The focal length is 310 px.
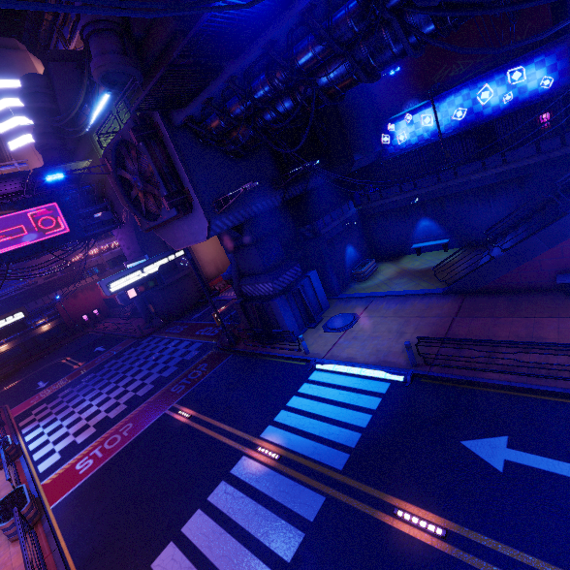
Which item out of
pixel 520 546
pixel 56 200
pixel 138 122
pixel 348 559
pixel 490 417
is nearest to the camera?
pixel 520 546

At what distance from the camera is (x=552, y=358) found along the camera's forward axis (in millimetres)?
10041

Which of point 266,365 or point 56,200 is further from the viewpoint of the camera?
point 56,200

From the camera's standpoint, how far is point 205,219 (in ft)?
45.8

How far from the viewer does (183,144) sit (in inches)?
526

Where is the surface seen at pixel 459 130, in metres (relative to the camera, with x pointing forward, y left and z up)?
(22.93, -13.09, 11.67)

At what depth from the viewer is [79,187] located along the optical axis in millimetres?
27563

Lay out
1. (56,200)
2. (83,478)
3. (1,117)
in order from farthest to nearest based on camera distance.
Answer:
(1,117)
(56,200)
(83,478)

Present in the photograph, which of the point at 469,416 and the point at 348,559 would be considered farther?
the point at 469,416

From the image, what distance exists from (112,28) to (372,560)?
80.7 ft

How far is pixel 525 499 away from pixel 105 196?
35.9m

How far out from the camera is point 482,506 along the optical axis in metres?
7.33

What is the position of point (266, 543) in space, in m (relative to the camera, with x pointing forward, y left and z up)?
(8.46, 0.50, -6.83)

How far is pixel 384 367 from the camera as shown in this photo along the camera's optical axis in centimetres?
1275

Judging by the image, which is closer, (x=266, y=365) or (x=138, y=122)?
(x=138, y=122)

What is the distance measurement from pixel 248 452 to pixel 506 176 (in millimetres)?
19488

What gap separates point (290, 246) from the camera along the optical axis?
68.4 ft

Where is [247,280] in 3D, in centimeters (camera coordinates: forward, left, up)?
(1890, 227, 30)

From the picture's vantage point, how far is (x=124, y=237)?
3249 cm

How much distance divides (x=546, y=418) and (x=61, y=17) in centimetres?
6976

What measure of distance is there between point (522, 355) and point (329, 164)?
16.9 meters

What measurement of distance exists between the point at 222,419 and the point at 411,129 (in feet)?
83.0

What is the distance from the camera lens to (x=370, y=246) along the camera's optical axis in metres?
24.7
